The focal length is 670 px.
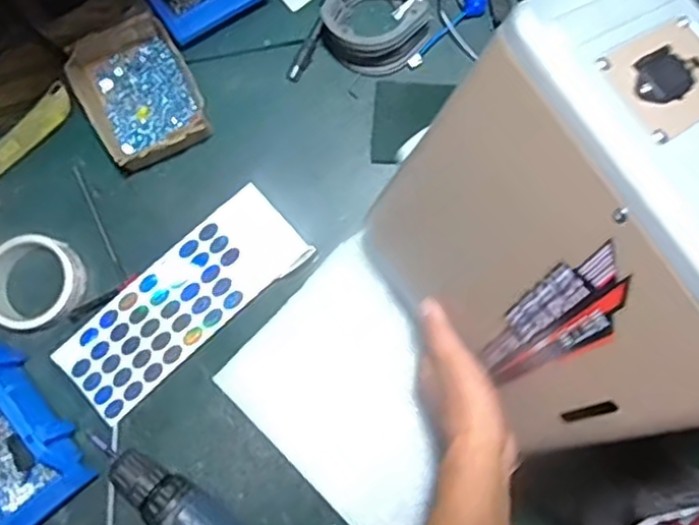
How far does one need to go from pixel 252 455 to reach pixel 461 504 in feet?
0.977

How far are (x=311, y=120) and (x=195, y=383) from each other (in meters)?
0.300

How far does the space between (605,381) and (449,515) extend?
13.9cm

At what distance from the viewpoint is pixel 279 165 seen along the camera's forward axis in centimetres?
72.5

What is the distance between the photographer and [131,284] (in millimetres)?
725

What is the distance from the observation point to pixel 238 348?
0.710 m

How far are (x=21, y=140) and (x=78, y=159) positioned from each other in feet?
0.209

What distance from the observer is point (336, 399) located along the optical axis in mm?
711

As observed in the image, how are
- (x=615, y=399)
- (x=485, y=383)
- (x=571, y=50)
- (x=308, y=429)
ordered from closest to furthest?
(x=571, y=50)
(x=615, y=399)
(x=485, y=383)
(x=308, y=429)

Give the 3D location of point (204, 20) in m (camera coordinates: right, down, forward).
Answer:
(-0.155, -0.260, 0.712)

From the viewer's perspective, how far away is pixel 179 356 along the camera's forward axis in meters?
0.710

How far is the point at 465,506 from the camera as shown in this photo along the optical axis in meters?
0.466

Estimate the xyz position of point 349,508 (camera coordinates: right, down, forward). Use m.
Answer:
(0.002, 0.239, 0.686)

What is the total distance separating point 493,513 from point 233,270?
0.363m

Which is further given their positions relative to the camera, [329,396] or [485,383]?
[329,396]

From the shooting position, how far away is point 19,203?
0.741 m

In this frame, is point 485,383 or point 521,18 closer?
point 521,18

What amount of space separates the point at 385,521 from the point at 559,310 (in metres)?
0.346

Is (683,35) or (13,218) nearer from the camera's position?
(683,35)

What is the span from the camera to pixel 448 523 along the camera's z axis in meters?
0.460

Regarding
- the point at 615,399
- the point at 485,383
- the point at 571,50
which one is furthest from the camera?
the point at 485,383

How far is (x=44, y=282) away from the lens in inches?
30.10

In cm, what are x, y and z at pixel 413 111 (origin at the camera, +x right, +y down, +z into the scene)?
(7.0, -16.5, 71.3)
